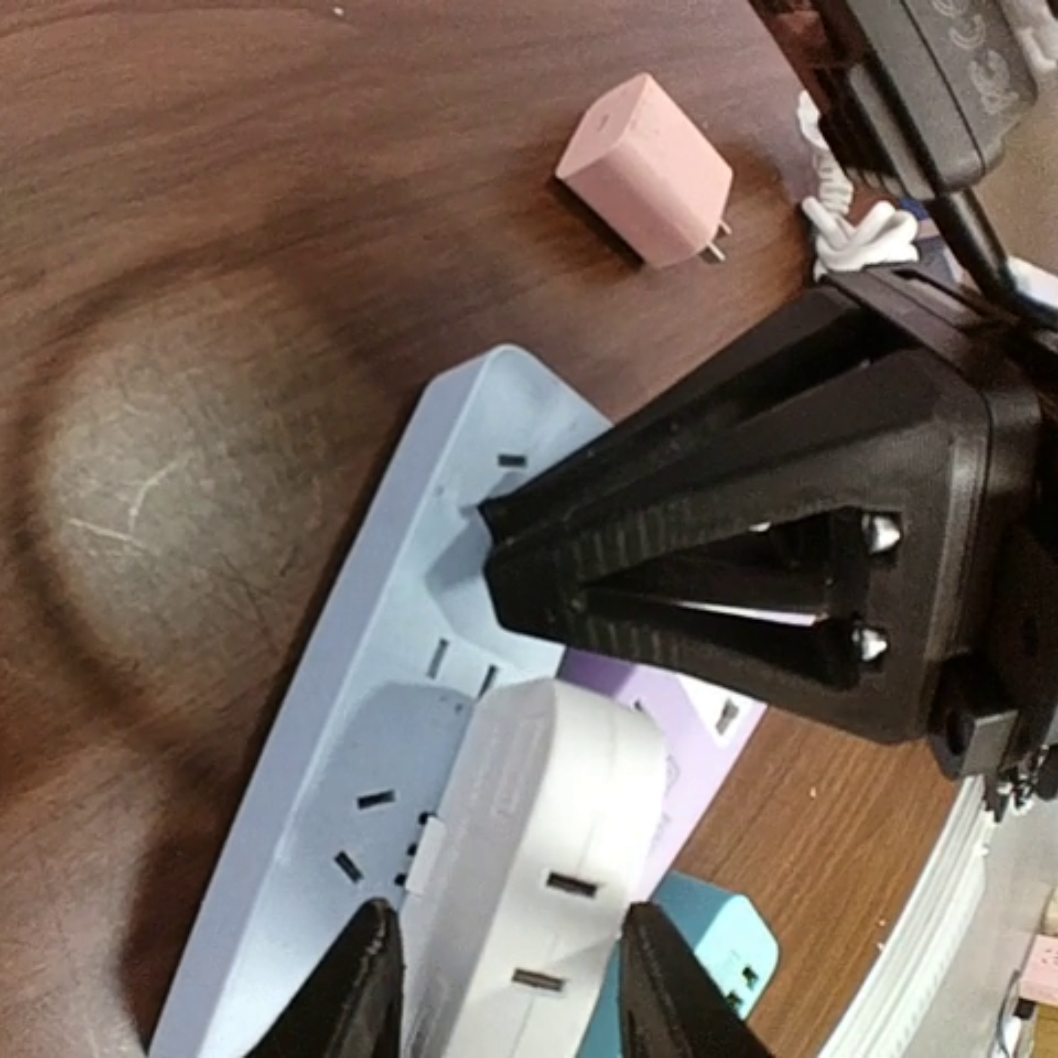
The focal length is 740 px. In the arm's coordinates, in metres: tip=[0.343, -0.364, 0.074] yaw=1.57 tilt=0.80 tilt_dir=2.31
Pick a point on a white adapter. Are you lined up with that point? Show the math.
White adapter: at (532, 854)
Spot straight below the gripper: (511, 935)
Gap right in the picture ≈ -0.001 m
Gap up in the picture ≈ 0.014 m
Picture right, in the arm's axes = (cos(yaw), sin(yaw)) = (cos(1.57), sin(1.57)) = (0.001, 1.000)
Picture up, in the arm's axes = (-sin(yaw), cos(yaw)) = (-1.000, 0.001)
Move = gap right × picture right + gap up × picture up = -0.001 × (0.001, 1.000) + 0.014 × (-1.000, 0.001) = (-0.014, -0.001) m
Target = tip + move = (0.343, -0.364) + (-0.014, -0.001) = (0.329, -0.365) m
Length of the move = √((-0.014)² + (-0.001)²) = 0.014 m
Lined up (within 0.02 m)? 0.014 < 0.02, so yes
